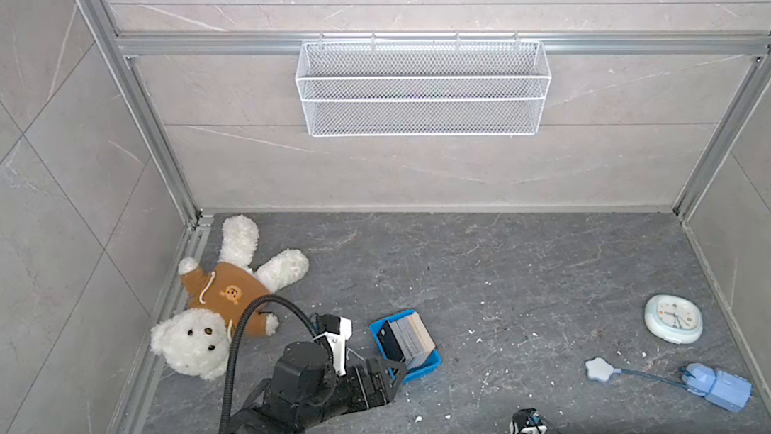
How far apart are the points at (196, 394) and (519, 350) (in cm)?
60.7
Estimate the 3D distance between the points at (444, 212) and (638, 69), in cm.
50.4
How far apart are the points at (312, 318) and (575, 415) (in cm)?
50.2
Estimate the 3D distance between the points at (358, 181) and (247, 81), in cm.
32.0
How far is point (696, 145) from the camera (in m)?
1.121
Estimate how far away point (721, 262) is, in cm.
114.1
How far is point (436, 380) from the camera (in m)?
0.960
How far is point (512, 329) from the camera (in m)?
1.028
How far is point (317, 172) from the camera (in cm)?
118.0
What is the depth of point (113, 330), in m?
0.947
